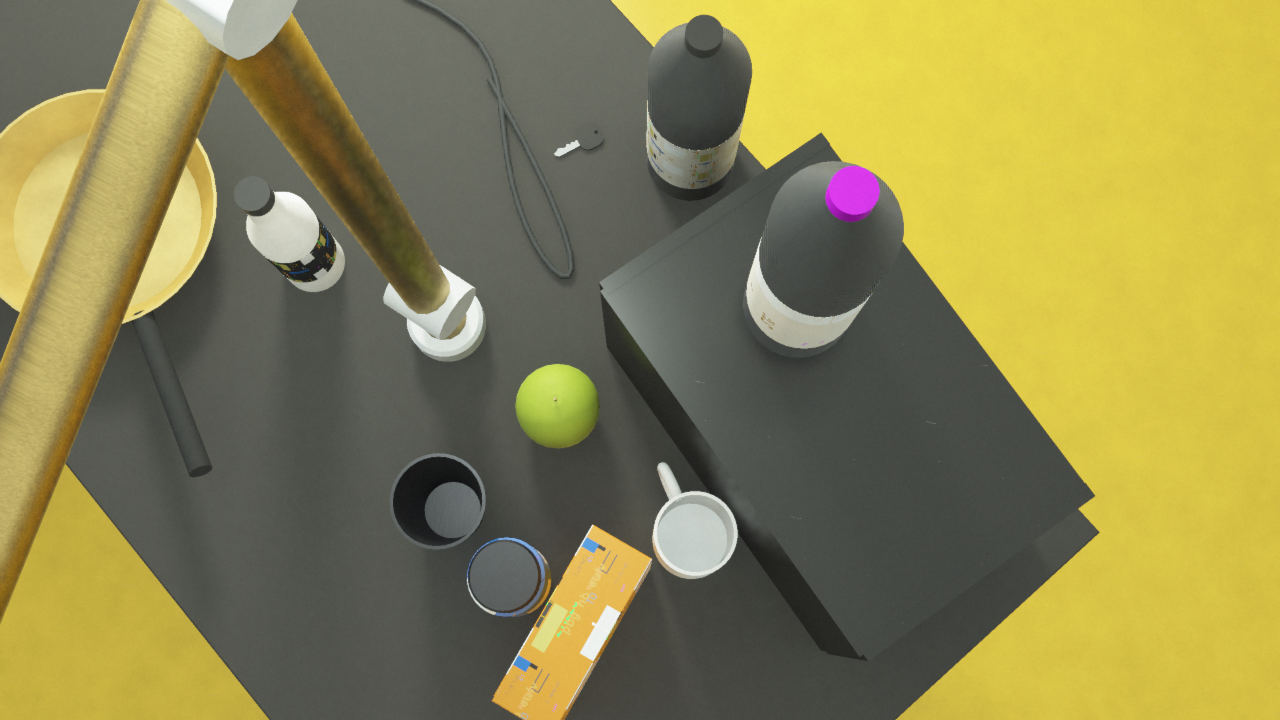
Question: How much extra depth does the surface at 194,440 have over the surface at 831,609, in m?
Answer: 0.20 m.

Question: distance camera the bottle at 696,107
In m, please.
Answer: 1.18 m.

Question: What is the distance between the jar at 508,578 and the bottle at 696,107, measured point to point, in m?
Answer: 0.43 m.

Question: How far apart, point to point, are the surface at 670,275 and the surface at 761,226, in m?
Answer: 0.09 m.

Question: I'm wondering how far the surface at 194,440 is from the surface at 551,79. In m, please.
Answer: 0.50 m.

Question: Tell me if the jar at 508,578 is beyond 0.6 m from the camera. Reply YES or NO.
Answer: YES.

Question: Give the depth of the surface at 761,226 relative to the camera. In m, please.
Answer: 1.17 m.

Question: How far is the surface at 660,418 from me, looking through this camera, in m?
Answer: 1.35 m.

